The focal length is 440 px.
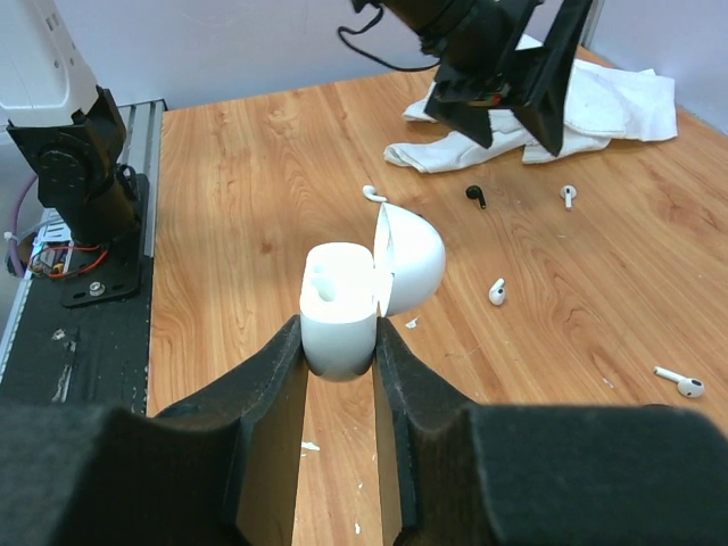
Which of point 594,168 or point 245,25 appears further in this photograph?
point 245,25

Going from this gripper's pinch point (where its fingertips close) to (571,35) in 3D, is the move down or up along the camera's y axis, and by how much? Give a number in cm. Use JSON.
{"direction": "up", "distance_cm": 19.8}

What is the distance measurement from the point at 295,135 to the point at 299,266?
24.5 centimetres

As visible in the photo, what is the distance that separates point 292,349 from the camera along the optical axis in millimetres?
113

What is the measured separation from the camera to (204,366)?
0.37 m

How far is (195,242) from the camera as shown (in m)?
0.47

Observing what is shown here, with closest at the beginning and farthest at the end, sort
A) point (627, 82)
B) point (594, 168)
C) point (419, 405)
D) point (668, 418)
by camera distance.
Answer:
1. point (668, 418)
2. point (419, 405)
3. point (594, 168)
4. point (627, 82)

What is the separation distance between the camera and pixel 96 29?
59.9 cm

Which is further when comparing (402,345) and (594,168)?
(594,168)

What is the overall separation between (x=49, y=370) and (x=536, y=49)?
1.539 ft

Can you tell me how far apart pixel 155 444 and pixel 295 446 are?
7.6 centimetres

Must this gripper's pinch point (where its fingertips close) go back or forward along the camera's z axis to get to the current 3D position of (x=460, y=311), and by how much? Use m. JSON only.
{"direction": "forward", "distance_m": 0.245}

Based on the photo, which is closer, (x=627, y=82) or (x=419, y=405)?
(x=419, y=405)

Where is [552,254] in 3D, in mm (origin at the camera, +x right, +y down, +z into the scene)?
(189, -16, 435)

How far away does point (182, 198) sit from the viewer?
0.52m

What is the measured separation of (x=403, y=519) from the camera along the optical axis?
0.224 feet

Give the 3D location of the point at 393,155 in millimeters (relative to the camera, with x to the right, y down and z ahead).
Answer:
(39, -140, 539)

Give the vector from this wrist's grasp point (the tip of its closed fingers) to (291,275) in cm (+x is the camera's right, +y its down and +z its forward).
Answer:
(-6.1, -1.4, 28.2)

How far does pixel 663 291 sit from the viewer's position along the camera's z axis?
398mm

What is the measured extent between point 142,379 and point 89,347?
2.57 inches

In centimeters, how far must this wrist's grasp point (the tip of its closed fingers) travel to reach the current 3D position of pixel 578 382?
27.0

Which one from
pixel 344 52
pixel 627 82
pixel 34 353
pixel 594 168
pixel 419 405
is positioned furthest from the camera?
pixel 344 52

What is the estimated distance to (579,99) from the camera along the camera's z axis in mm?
539

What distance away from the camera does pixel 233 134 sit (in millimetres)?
612

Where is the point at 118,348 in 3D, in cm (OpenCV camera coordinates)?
(-21.0, 6.8, 38.0)

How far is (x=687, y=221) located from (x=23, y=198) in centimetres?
73.7

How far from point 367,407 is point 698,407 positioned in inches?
9.67
